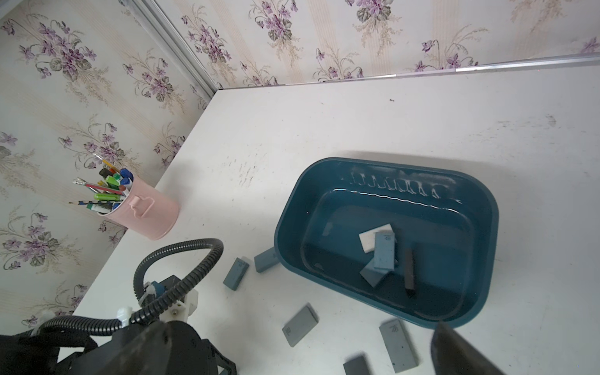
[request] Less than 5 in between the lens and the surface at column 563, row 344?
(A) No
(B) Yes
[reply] (A)
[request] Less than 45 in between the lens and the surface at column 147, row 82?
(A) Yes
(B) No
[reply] (A)
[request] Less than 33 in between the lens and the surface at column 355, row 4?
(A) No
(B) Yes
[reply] (B)
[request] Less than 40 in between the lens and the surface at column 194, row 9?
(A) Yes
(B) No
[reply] (A)
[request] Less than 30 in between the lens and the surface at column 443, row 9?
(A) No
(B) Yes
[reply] (B)
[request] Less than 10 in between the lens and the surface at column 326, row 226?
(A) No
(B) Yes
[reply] (A)
